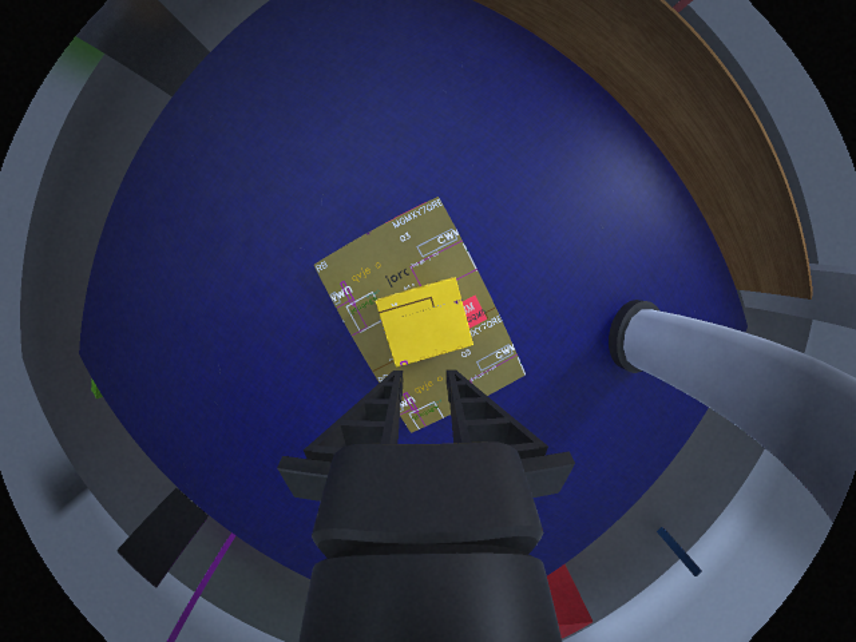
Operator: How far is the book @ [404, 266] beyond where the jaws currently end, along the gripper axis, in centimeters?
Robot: 14.9 centimeters
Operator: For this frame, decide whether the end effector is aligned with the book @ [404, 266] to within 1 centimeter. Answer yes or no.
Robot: no
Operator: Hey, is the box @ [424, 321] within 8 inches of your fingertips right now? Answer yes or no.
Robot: yes
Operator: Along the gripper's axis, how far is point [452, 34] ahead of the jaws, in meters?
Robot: 0.243 meters
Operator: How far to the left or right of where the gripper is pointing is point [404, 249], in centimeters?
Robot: left by 1.7 centimeters
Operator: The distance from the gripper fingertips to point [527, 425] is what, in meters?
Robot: 0.233 meters
